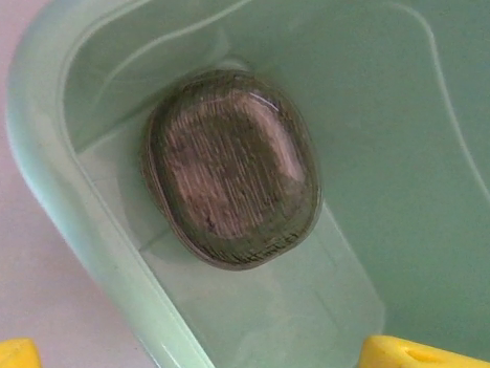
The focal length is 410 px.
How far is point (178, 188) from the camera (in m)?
0.291
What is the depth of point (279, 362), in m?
0.362
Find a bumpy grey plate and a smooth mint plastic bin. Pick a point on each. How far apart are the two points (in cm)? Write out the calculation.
Bumpy grey plate: at (229, 168), depth ≈ 31.2 cm
Smooth mint plastic bin: at (397, 52), depth ≈ 26.4 cm
Gap across the image ≈ 12.6 cm
Depth gap = 31.2 − 26.4 = 4.8 cm
Straight-line distance = √(gap across the image² + depth gap²) = √(12.6² + 4.8²) = 13.5 cm
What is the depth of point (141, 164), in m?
0.288
